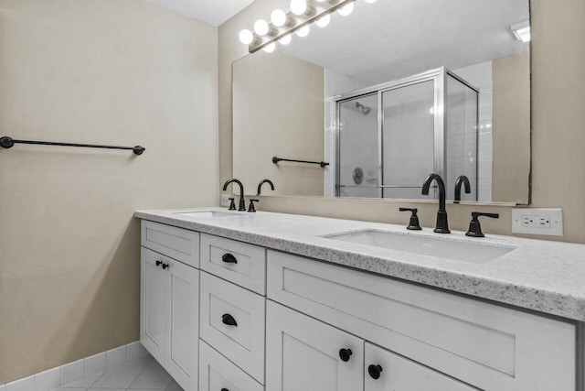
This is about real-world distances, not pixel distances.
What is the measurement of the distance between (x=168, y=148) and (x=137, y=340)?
1215mm

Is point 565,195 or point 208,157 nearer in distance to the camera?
point 565,195

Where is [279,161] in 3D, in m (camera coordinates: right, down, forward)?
(-0.08, -0.21, 2.02)

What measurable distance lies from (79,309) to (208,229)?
108cm

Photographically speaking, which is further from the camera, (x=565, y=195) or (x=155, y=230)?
(x=155, y=230)

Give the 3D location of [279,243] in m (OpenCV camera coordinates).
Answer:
(-0.04, 0.15, 1.02)

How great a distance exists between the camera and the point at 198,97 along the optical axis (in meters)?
2.32

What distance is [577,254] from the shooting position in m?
0.86

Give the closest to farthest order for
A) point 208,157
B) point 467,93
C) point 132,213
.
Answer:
point 467,93 → point 132,213 → point 208,157

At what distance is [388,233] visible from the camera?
1.27m

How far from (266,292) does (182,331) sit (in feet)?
2.36

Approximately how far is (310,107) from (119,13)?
128 cm

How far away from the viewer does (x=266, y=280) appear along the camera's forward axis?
1083 mm

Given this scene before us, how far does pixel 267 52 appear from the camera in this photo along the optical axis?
6.89 feet

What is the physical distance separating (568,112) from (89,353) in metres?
2.46

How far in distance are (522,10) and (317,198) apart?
3.70 ft

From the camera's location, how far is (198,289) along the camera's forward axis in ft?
4.72

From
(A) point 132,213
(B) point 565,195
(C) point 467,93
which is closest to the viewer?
(B) point 565,195

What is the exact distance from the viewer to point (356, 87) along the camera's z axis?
159 cm

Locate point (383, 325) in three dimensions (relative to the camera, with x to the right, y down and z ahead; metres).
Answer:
(0.21, 0.30, 0.76)

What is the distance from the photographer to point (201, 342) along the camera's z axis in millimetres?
1414

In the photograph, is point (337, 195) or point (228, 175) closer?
point (337, 195)

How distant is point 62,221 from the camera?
5.81 feet
